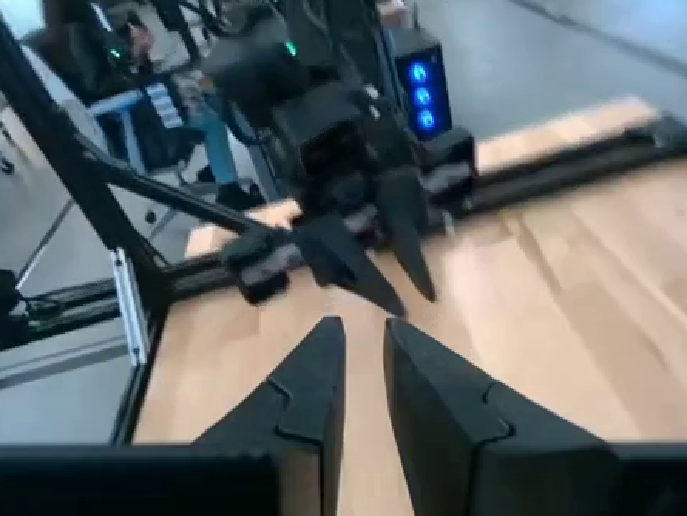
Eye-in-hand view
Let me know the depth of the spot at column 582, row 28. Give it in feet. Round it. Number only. 10
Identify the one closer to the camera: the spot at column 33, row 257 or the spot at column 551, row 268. spot at column 551, row 268
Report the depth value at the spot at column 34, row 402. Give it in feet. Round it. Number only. 6
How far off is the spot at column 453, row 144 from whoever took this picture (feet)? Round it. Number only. 1
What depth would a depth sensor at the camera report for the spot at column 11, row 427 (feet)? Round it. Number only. 6
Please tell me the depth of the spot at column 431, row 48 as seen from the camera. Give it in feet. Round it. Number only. 8
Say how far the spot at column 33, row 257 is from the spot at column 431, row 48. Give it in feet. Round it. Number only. 8
